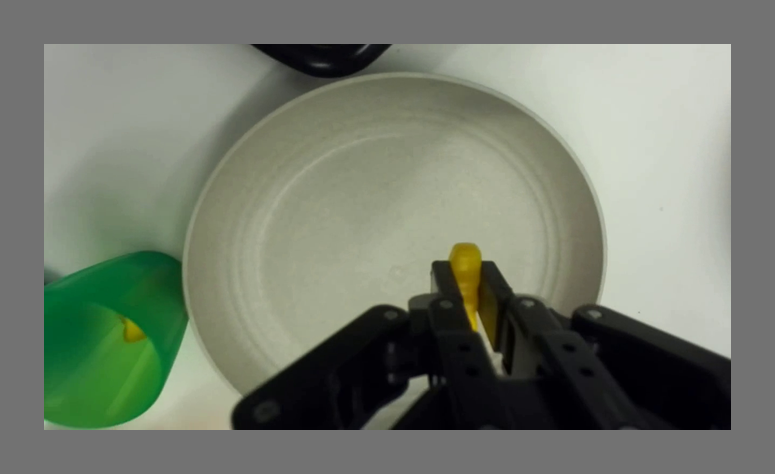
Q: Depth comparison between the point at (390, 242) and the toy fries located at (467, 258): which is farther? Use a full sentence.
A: As for the point at (390, 242) and the toy fries located at (467, 258), the farther away is the point at (390, 242).
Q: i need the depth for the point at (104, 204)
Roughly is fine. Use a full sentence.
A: The point at (104, 204) has a depth from the camera of 23cm.
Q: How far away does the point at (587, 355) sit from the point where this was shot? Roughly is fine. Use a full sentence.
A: The distance between the lens and the point at (587, 355) is 10cm.
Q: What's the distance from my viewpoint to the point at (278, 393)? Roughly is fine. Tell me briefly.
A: The point at (278, 393) sits 9cm from the camera.
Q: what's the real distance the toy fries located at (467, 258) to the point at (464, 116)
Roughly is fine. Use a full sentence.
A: The point at (464, 116) lies at a distance from the toy fries located at (467, 258) of about 10cm.
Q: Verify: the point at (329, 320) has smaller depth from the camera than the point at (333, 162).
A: no
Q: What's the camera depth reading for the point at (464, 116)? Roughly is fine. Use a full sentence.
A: The z-distance from the camera to the point at (464, 116) is 22cm.
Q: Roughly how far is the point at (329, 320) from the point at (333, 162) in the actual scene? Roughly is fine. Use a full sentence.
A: The distance separating the point at (329, 320) and the point at (333, 162) is roughly 11cm.
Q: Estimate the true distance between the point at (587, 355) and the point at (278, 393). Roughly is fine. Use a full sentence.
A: Measured point to point, the point at (587, 355) and the point at (278, 393) are 7cm apart.
